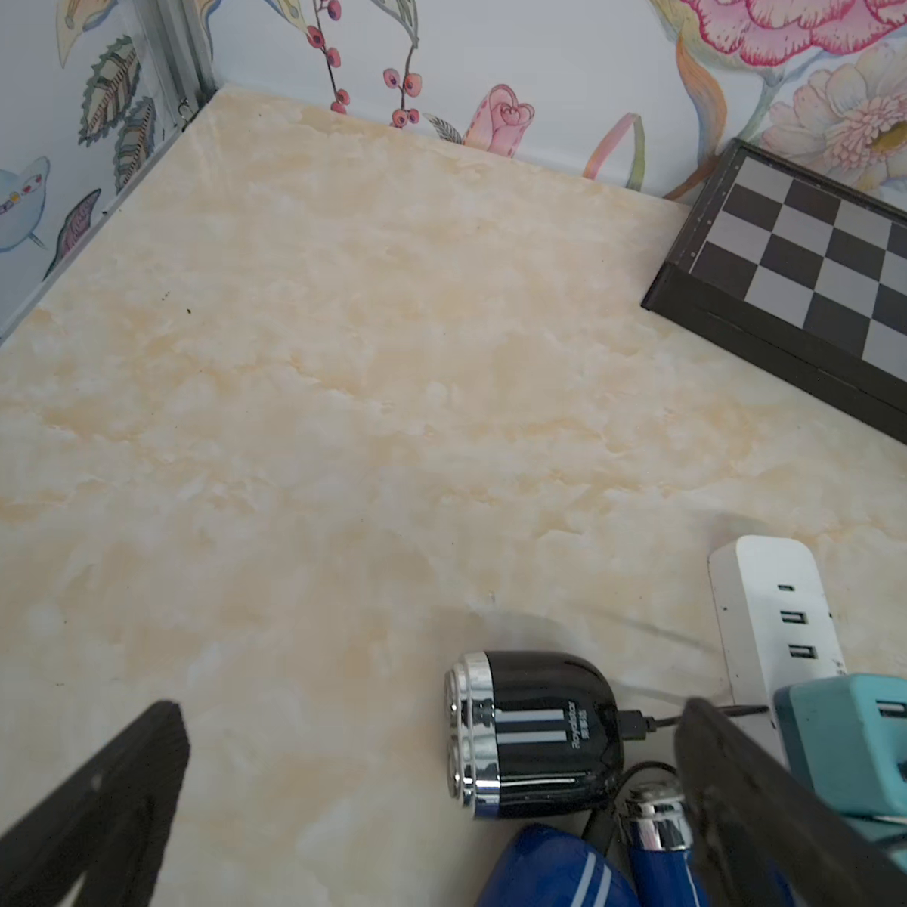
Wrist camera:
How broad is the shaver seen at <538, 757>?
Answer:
roughly 7 centimeters
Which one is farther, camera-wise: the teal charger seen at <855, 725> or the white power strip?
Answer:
It's the white power strip.
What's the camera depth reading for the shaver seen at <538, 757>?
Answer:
Roughly 19 centimeters from the viewpoint.
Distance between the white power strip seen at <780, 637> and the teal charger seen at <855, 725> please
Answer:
Somewhere around 6 centimeters.
